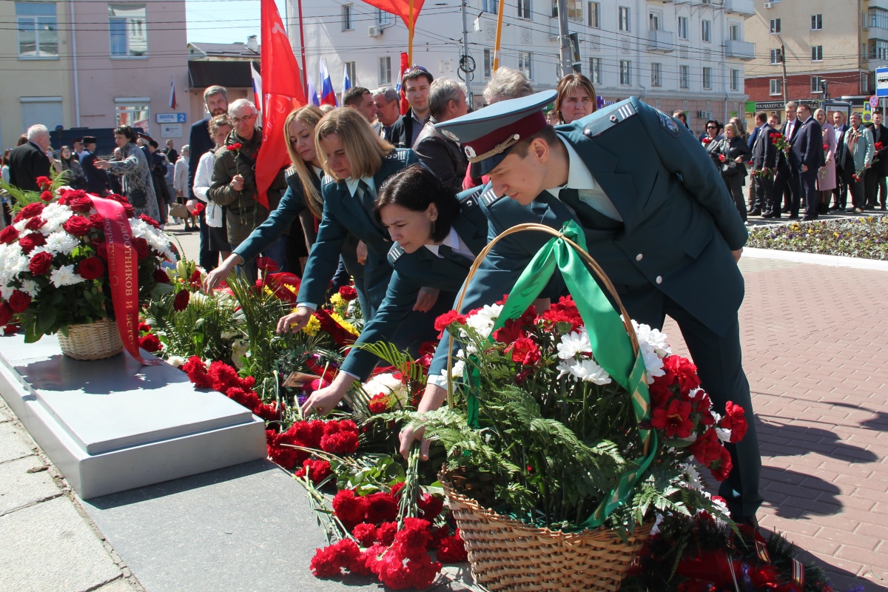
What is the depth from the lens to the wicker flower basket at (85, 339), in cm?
404.7
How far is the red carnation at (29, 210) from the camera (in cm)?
399.0
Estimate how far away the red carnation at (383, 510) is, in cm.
258.2
